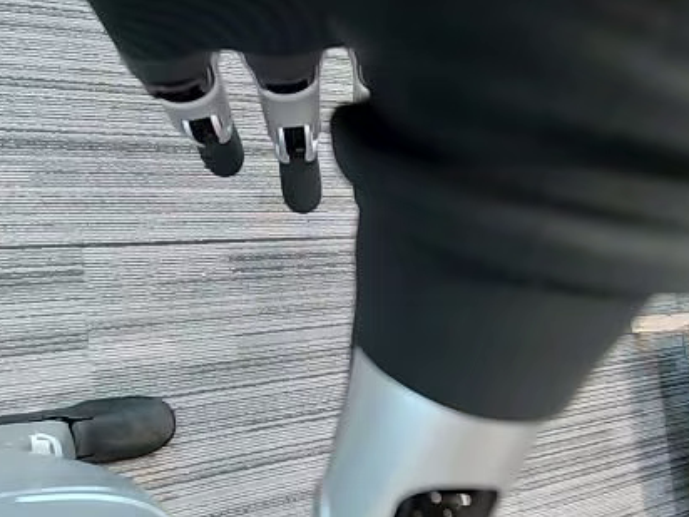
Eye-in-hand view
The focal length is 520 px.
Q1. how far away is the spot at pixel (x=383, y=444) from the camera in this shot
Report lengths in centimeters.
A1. 7.3cm

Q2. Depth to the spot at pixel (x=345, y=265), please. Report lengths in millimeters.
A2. 639mm

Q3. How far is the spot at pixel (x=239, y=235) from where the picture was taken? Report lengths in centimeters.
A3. 59.6cm

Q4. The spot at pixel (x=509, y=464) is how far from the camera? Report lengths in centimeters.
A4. 7.4cm

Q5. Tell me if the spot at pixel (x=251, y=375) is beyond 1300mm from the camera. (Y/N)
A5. N

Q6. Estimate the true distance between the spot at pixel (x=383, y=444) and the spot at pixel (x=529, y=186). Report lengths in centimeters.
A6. 4.0cm

